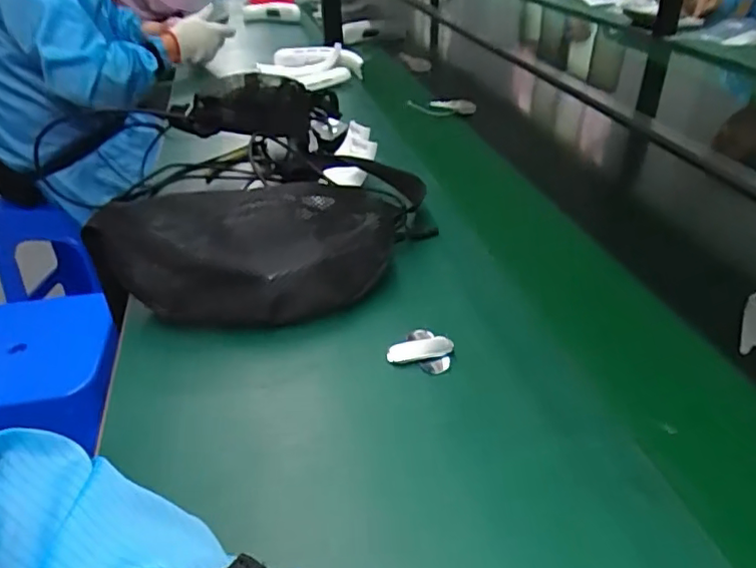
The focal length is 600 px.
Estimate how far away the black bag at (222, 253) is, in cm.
59.9
